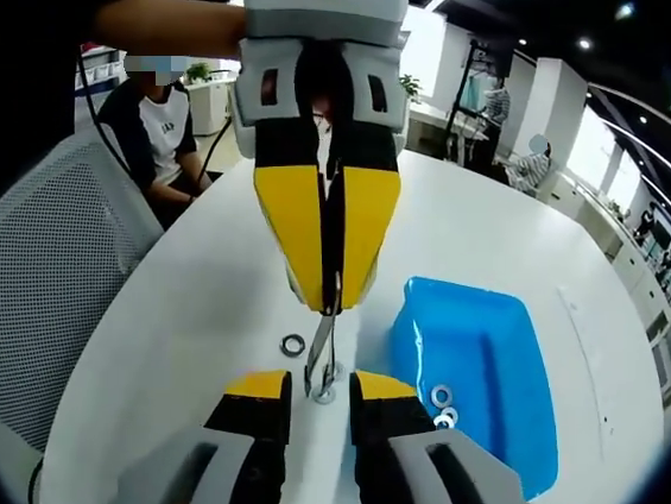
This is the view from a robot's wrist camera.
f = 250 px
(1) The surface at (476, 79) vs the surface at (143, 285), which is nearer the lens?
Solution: The surface at (143, 285).
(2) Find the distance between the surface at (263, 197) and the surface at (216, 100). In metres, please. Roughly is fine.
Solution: 3.47 meters.
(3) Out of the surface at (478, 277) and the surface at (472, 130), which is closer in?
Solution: The surface at (478, 277).
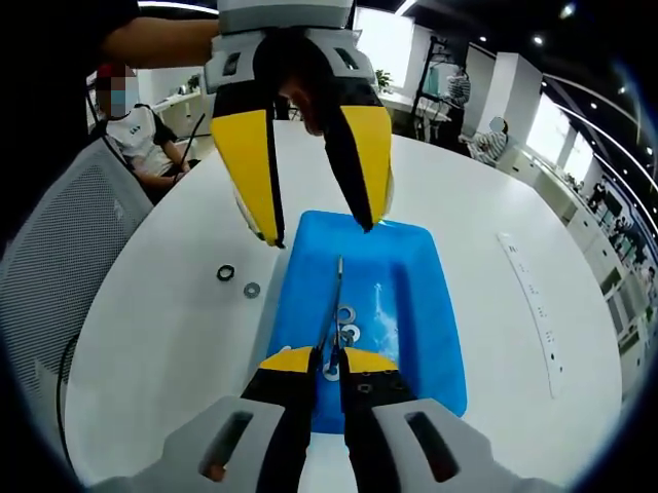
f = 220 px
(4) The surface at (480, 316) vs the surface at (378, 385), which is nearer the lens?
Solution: The surface at (378, 385).
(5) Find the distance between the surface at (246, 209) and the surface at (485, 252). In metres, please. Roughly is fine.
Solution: 0.33 meters.
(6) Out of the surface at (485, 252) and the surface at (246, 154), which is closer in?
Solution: The surface at (246, 154).
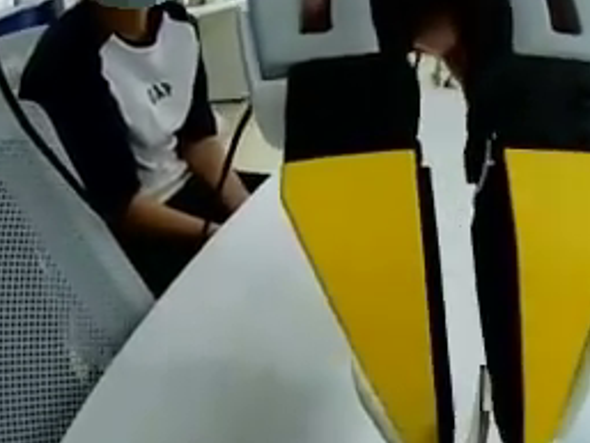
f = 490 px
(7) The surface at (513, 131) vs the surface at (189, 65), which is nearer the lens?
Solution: The surface at (513, 131).
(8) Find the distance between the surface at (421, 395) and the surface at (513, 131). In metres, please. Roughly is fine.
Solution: 0.04 meters.
